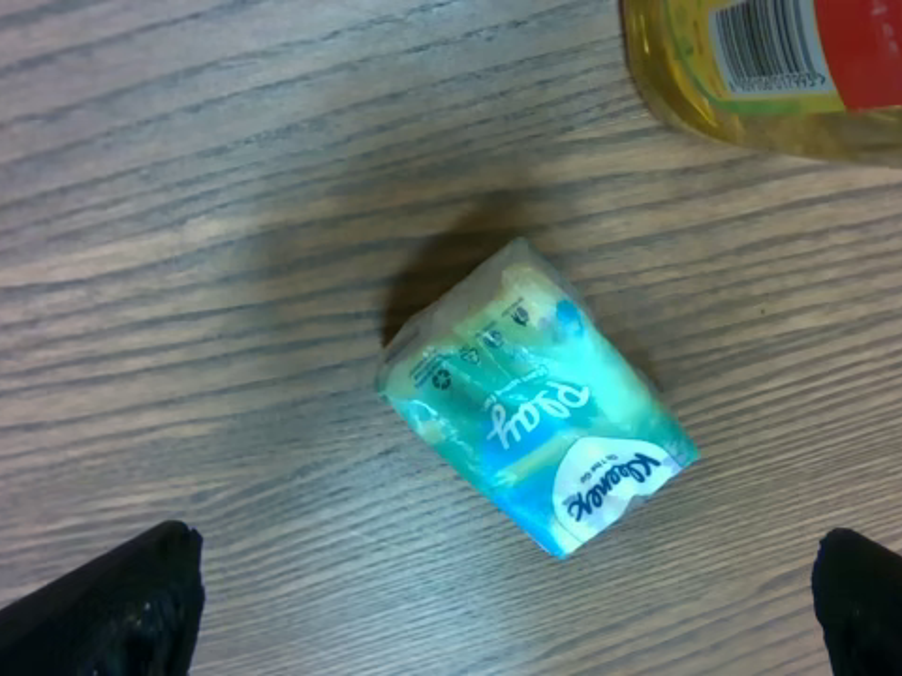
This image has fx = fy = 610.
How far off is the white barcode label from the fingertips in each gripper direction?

1.5 in right, 3.0 in up, 1.3 in forward

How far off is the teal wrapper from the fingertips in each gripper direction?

0.1 in left, 0.0 in up, 2.1 in forward

